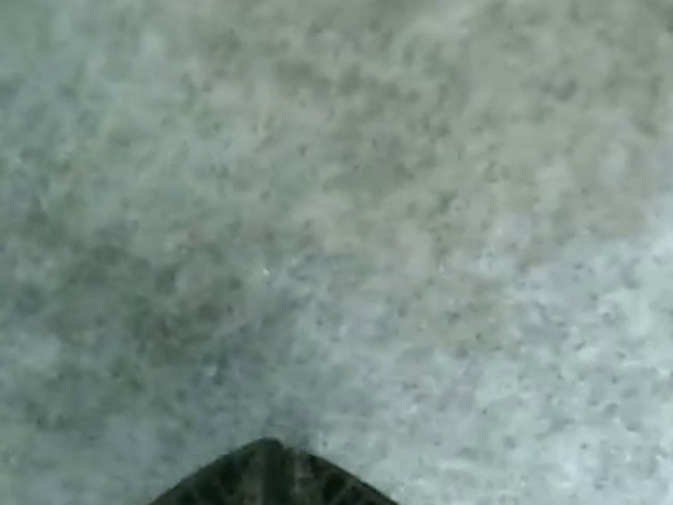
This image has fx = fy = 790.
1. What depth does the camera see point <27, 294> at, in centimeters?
12.3 centimeters
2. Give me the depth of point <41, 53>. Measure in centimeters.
12.4 centimeters
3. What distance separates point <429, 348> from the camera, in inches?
5.0 inches
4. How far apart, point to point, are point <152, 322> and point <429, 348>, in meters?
0.044 meters
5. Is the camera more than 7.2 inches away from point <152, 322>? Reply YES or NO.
NO
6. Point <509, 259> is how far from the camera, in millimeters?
129 millimeters
